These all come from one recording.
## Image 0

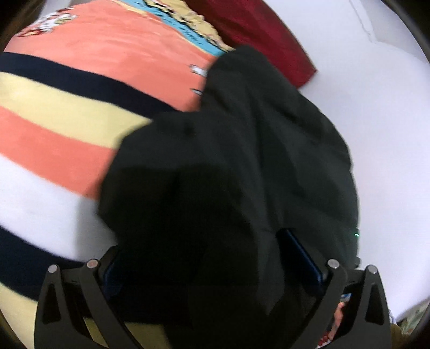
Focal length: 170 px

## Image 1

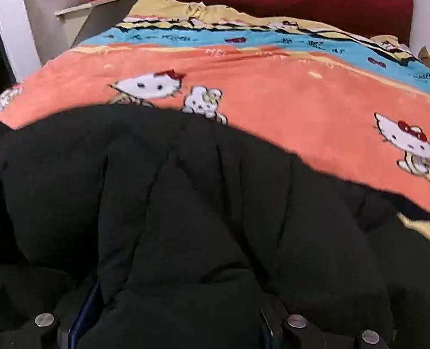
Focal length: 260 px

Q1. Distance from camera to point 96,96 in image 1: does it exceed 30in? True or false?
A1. False.

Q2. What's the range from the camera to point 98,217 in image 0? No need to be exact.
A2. 3in.

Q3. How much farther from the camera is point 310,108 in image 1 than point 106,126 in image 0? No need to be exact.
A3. 14in.

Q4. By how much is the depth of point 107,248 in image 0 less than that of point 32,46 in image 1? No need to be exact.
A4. 34in.

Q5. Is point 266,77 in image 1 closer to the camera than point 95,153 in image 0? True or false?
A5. False.

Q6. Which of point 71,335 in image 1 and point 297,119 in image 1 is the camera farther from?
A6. Point 297,119 in image 1.

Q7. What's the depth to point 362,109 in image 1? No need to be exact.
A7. 19in.

